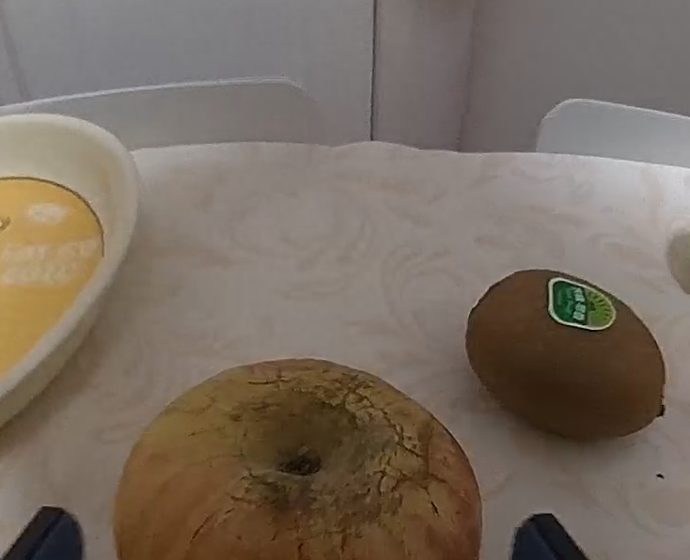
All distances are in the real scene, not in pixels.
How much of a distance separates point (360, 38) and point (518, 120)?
39.1 cm

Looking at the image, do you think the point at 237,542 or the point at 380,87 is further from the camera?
the point at 380,87

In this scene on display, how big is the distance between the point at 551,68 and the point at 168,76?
76.3 cm

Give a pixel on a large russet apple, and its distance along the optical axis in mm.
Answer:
[297,523], 81 mm

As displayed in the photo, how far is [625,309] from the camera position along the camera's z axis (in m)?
0.155

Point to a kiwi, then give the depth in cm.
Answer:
(565, 354), 14.4 cm

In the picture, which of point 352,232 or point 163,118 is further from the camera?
point 163,118

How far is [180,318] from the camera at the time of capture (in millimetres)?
192

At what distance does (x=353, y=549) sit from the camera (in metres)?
0.079

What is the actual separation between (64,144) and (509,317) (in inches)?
7.82

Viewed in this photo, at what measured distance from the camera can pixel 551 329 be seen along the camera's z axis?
147 millimetres

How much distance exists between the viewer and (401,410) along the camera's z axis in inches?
4.15

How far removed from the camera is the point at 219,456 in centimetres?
9.1

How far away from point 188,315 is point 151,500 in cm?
11.1

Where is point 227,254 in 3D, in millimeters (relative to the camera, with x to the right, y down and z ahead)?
(-44, -10, 215)

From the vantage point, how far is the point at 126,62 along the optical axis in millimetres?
1072

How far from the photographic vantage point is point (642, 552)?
134 mm

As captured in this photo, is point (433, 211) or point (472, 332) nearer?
point (472, 332)

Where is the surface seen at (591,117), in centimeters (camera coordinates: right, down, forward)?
(11.7, -7.9, 25.1)
